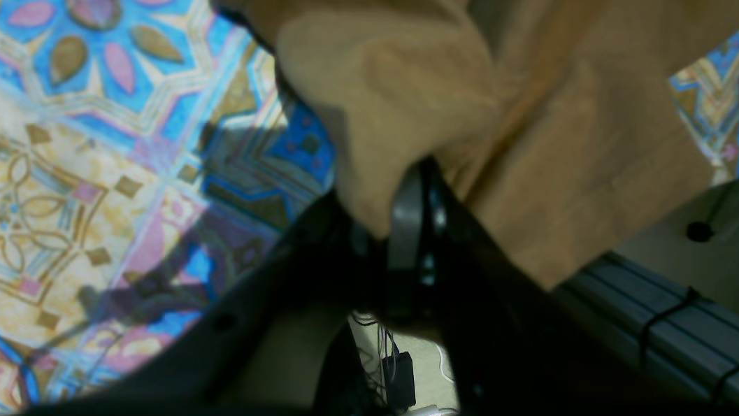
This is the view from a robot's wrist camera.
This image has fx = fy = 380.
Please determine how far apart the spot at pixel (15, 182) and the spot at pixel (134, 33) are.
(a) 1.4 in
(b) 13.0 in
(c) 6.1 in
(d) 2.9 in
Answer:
(d) 2.9 in
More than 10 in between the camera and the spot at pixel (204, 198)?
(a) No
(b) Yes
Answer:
(a) No
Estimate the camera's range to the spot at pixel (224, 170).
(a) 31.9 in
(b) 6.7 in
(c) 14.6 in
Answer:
(b) 6.7 in
